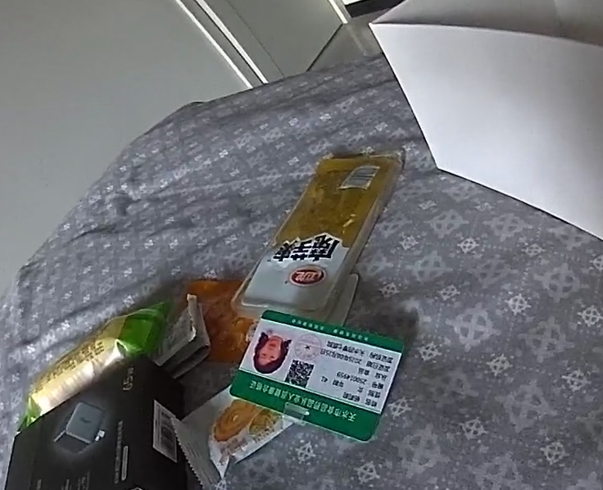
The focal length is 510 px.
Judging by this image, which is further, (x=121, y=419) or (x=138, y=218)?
(x=138, y=218)

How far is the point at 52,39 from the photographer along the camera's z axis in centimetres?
123.0

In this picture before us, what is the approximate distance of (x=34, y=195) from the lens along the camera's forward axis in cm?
118.2

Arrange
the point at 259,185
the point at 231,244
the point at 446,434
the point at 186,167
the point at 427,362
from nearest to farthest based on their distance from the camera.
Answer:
the point at 446,434 → the point at 427,362 → the point at 231,244 → the point at 259,185 → the point at 186,167

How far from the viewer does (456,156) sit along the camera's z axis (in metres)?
0.315

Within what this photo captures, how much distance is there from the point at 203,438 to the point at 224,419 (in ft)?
0.051

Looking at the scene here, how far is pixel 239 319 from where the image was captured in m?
0.331

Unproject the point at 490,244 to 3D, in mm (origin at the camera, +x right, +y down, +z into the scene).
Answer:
(106, -5, 270)

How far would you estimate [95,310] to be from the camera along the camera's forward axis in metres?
0.436

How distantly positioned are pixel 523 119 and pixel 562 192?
43 mm

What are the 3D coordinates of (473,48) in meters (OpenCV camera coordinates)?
(0.087, -0.099, 0.227)

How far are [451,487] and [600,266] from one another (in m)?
0.135

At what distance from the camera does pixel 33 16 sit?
118.7 centimetres

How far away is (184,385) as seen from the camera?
31.2cm

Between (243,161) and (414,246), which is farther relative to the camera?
(243,161)

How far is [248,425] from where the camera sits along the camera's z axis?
0.249 metres

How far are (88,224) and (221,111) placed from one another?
237 mm
